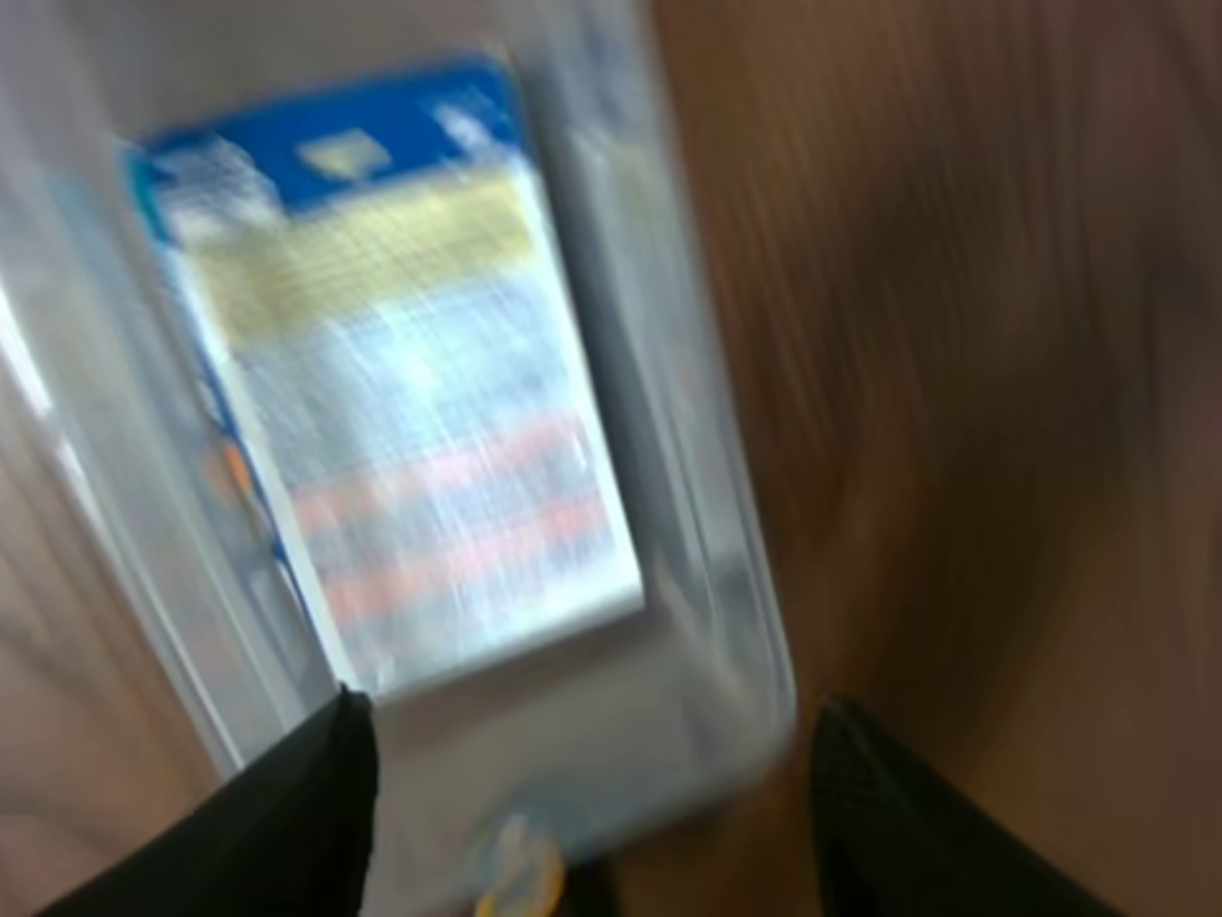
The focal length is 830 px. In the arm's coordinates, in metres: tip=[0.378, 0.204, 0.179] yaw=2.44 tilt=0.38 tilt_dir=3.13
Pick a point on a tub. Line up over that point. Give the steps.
Tub: pixel (716, 599)
Going straight down, the gripper lands at: (439, 475)
Error right in the picture ≈ 0.107 m
Error up in the picture ≈ -0.061 m
Picture right, in the arm's axes = (cos(yaw), sin(yaw)) = (cos(2.44), sin(2.44)) = (-0.764, 0.645)
Picture up, in the arm's axes = (-sin(yaw), cos(yaw)) = (-0.645, -0.764)
Move = error right × picture right + error up × picture up = 0.107 × (-0.764, 0.645) + (-0.061) × (-0.645, -0.764) = (-0.042, 0.116) m
New position = tip + move = (0.378, 0.204) + (-0.042, 0.116) = (0.336, 0.320) m
Distance to move = √((-0.042)² + 0.116²) = 0.123 m
Already lined up (within 0.02 m)? 0.123 ≥ 0.02, so no
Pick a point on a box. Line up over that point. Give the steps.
Box: pixel (411, 383)
Going straight down, the gripper lands at: (439, 475)
Error right in the picture ≈ -0.007 m
Error up in the picture ≈ 0.027 m
Picture right, in the arm's axes = (cos(yaw), sin(yaw)) = (cos(2.44), sin(2.44)) = (-0.764, 0.645)
Picture up, in the arm's axes = (-sin(yaw), cos(yaw)) = (-0.645, -0.764)
Move = error right × picture right + error up × picture up = -0.007 × (-0.764, 0.645) + 0.027 × (-0.645, -0.764) = (-0.012, -0.025) m
New position = tip + move = (0.378, 0.204) + (-0.012, -0.025) = (0.366, 0.179) m
Distance to move = √((-0.012)² + (-0.025)²) = 0.028 m
Already lined up (within 0.02 m)? 0.028 ≥ 0.02, so no
